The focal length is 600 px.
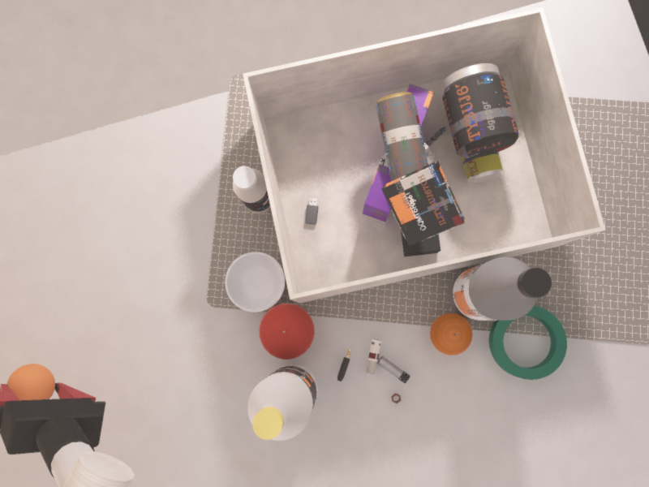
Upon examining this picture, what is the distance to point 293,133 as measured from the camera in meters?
0.949

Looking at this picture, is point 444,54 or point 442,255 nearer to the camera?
point 444,54

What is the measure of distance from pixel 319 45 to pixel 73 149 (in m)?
1.052

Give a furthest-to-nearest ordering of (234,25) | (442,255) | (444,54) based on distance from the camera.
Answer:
(234,25)
(442,255)
(444,54)

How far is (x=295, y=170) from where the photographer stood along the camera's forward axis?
3.087 feet

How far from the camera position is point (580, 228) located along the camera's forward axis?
2.650 ft

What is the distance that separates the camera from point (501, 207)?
92.4cm

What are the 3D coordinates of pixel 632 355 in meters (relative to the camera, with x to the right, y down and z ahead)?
(0.456, 0.165, 0.895)

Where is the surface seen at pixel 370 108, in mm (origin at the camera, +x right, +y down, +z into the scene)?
(72, -212, 950)

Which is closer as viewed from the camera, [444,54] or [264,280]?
[444,54]

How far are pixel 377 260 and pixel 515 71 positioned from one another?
0.354m

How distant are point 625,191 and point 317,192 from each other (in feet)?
1.542

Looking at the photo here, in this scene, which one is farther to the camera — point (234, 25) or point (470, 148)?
point (234, 25)

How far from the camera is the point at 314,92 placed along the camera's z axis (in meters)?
0.889

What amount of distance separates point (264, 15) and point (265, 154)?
1.198 metres

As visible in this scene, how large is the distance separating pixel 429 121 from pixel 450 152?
0.060 m

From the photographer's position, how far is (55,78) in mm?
1846

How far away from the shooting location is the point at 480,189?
3.045 ft

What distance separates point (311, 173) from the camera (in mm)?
940

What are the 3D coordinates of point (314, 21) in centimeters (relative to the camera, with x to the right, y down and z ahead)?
(-3.1, -67.6, 184.2)

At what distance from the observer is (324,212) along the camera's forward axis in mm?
931

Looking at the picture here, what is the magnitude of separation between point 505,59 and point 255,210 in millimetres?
446

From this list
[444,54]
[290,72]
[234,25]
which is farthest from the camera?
[234,25]
